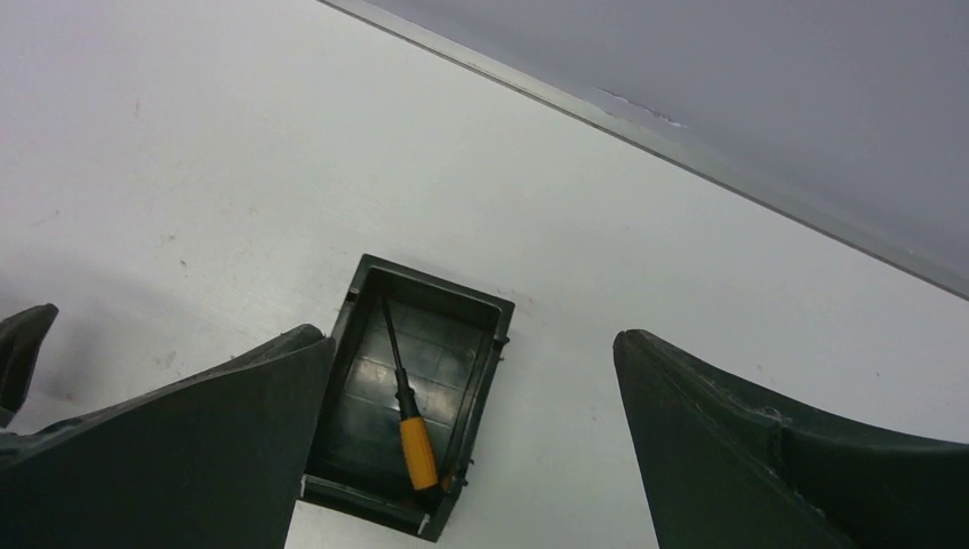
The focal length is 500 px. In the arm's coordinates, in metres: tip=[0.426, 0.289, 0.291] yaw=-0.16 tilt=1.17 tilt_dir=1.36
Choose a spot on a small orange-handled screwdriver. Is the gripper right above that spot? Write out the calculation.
Small orange-handled screwdriver: pixel (408, 398)
Where the gripper would land: (432, 392)
Error right in the picture: about -0.020 m
Error up in the picture: about -0.004 m
Picture right, in the arm's axes = (cos(yaw), sin(yaw)) = (cos(-0.16), sin(-0.16)) = (0.987, -0.159)
Picture up, in the arm's axes = (-sin(yaw), cos(yaw)) = (0.159, 0.987)
Move = error right * picture right + error up * picture up = -0.020 * (0.987, -0.159) + (-0.004) * (0.159, 0.987) = (-0.020, -0.001) m
Goal = tip + move = (0.426, 0.289) + (-0.020, -0.001) = (0.406, 0.288) m
Length of the move = sqrt((-0.020)^2 + (-0.001)^2) = 0.02002 m
Lined up (within 0.02 m)? 0.02002 >= 0.02, so no
